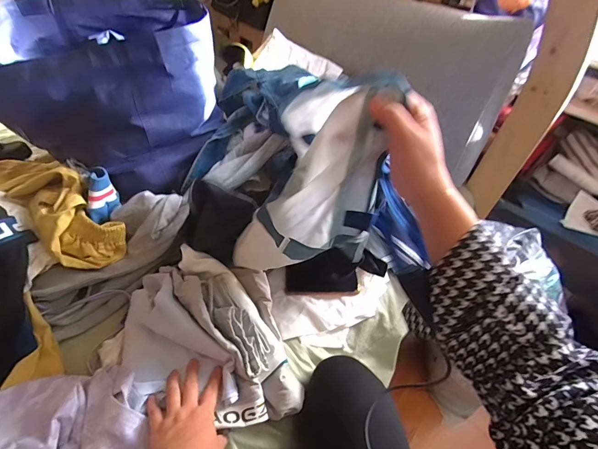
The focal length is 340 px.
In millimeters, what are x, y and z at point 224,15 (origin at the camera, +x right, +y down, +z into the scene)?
(-291, -820, 1323)

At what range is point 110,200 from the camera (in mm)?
635

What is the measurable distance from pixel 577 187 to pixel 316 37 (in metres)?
0.91

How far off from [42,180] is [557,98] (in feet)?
3.63

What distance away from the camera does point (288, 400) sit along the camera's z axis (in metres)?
0.53

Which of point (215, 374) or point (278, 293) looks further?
point (278, 293)

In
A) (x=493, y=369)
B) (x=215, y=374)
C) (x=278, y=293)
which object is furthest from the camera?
(x=278, y=293)

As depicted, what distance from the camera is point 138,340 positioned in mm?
528

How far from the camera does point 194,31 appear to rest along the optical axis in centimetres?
59.1

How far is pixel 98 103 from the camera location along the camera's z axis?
584 mm

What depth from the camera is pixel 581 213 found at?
97.3 cm

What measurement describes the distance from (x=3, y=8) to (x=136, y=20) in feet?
0.78

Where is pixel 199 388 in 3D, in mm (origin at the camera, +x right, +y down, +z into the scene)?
(-149, 246, 506)

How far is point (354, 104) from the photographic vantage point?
35.2 cm

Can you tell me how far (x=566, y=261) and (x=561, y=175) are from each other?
0.872ft

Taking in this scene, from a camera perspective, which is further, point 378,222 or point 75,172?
point 75,172

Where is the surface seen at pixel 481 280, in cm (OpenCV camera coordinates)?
(17.0, 5.2, 31.3)

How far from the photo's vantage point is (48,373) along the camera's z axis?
0.53 metres

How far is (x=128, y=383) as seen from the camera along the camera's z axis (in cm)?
47.2

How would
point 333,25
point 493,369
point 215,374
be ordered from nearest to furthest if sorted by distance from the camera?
point 493,369 < point 215,374 < point 333,25

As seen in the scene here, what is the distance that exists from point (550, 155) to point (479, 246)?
977mm

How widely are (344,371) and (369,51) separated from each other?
0.79 m
